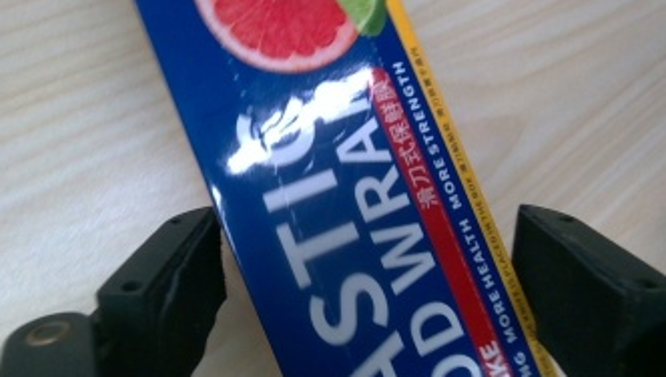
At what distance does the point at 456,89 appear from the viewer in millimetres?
157

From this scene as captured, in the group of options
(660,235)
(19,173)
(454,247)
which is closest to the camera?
(454,247)

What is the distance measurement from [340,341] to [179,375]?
31mm

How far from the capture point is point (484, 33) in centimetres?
16.5

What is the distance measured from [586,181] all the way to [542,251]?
97 millimetres

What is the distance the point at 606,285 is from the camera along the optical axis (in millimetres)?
72

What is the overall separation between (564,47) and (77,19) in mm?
172

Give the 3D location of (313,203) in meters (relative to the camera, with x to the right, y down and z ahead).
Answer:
(-0.004, 0.003, 0.088)

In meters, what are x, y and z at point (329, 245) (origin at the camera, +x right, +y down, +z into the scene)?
(-0.001, 0.012, 0.088)

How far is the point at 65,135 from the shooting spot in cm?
11.7

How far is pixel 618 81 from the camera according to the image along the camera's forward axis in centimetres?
18.0

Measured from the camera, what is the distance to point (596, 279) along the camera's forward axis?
74 millimetres

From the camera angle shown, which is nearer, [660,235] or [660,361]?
[660,361]

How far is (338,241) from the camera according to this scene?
0.088 m

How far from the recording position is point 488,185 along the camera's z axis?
15.4cm

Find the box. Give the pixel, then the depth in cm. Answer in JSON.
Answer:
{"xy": [352, 215], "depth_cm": 8.9}

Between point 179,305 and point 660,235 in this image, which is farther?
point 660,235

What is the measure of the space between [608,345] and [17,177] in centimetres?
13.8
